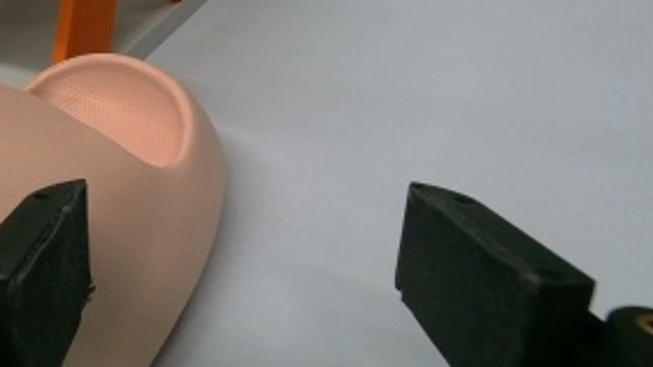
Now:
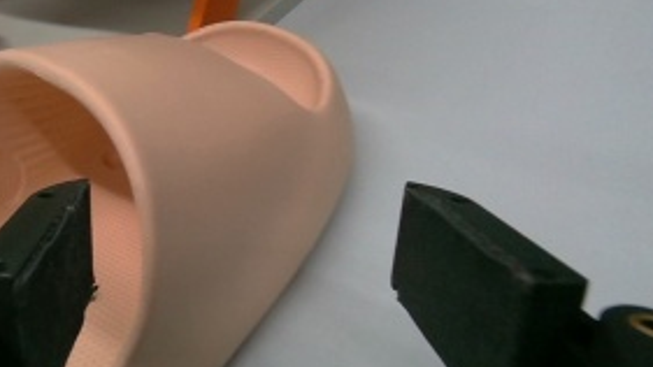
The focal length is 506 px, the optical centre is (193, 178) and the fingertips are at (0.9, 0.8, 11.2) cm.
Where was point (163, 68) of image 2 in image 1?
out of view
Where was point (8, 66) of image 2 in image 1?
out of view
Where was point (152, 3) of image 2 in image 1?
[32, 23]
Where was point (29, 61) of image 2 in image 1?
out of view
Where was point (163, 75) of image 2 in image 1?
out of view
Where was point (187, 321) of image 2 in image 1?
out of view
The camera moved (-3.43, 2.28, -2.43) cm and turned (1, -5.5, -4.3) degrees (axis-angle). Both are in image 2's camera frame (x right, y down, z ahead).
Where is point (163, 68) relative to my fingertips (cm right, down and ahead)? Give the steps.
Same point in image 1: out of view, so can't triangulate
Depth: about 14.8 cm
Right of the camera = (x - centre x) * depth / focal length = (163 - 193) * 14.8 / 506 = -0.9 cm
Down from the camera = (y - centre y) * depth / focal length = (68 - 178) * 14.8 / 506 = -3.2 cm
Offset = (right, down, depth) - fingertips = (-0.9, -3.2, 14.8) - (0.9, 0.8, 11.2) = (-1.8, -4.0, 3.6) cm
Would the fingertips close on that exact spot? no
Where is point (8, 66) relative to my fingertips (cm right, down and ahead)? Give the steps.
Same point in image 1: out of view, so can't triangulate
Depth: about 14.3 cm
Right of the camera = (x - centre x) * depth / focal length = (8 - 193) * 14.3 / 506 = -5.2 cm
Down from the camera = (y - centre y) * depth / focal length = (66 - 178) * 14.3 / 506 = -3.2 cm
Offset = (right, down, depth) - fingertips = (-5.2, -3.2, 14.3) - (0.9, 0.8, 11.2) = (-6.1, -4.0, 3.1) cm
Would the fingertips close on that exact spot? no
